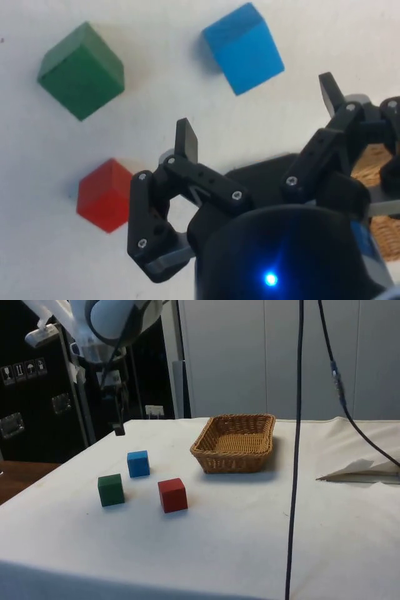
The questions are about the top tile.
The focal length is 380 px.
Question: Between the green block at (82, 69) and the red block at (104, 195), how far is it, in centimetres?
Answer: 13.6

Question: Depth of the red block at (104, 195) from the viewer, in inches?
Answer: 15.1

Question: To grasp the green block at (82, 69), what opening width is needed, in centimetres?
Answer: 6.5

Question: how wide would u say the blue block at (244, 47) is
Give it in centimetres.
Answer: 4.9

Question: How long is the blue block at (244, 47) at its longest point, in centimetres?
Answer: 6.9

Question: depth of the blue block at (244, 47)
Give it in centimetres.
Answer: 31.4

